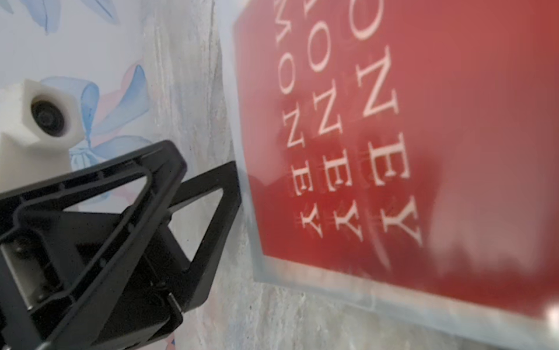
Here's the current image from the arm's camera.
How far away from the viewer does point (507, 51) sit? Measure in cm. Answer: 5.7 centimeters
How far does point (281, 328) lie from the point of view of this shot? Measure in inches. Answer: 8.1 inches
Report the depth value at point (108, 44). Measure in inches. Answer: 21.4 inches
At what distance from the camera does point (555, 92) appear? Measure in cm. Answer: 5.1 centimeters
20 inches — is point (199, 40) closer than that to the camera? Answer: Yes
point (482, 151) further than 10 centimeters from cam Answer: No
